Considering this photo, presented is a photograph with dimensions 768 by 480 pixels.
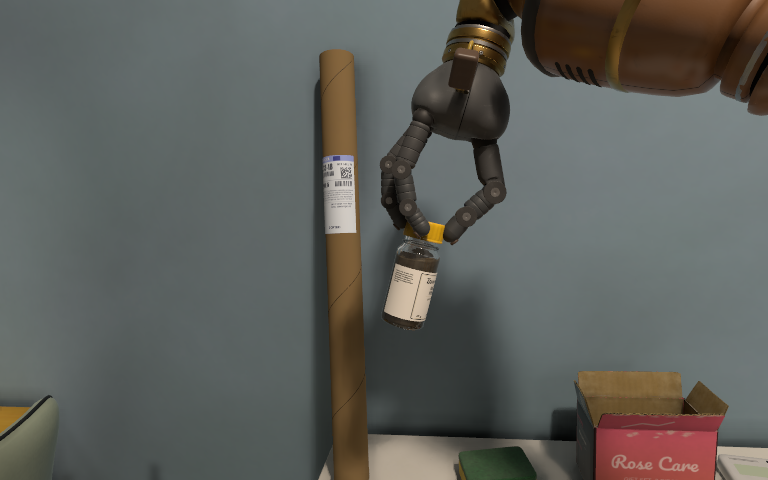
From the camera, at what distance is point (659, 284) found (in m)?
0.630

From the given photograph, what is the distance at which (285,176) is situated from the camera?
2.260ft

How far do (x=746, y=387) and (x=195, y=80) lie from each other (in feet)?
3.215

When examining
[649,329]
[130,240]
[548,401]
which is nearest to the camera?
[649,329]

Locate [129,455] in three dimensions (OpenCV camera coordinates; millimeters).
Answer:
(-502, 425, 832)

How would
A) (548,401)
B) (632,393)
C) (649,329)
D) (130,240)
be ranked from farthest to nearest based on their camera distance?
(130,240)
(548,401)
(649,329)
(632,393)

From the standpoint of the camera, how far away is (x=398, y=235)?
677 millimetres

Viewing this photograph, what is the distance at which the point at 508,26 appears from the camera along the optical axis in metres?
0.389

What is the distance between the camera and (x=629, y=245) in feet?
2.057

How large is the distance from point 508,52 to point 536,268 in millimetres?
367

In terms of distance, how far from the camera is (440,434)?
0.724 meters

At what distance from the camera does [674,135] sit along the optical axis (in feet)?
1.947

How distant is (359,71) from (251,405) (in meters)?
0.609

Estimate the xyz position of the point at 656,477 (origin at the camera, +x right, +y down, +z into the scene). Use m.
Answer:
(0.343, 0.299, 0.531)

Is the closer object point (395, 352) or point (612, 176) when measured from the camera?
point (612, 176)

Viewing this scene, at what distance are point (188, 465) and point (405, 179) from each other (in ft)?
2.521

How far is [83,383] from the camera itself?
82.0 centimetres

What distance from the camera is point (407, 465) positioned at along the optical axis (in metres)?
0.644

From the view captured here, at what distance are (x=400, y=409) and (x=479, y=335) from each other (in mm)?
192

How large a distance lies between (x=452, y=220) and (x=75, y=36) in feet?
2.390

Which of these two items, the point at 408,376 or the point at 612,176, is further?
the point at 408,376

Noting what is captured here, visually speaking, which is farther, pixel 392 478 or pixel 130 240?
pixel 130 240

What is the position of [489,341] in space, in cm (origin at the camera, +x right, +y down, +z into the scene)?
(17.1, 16.5, 68.4)
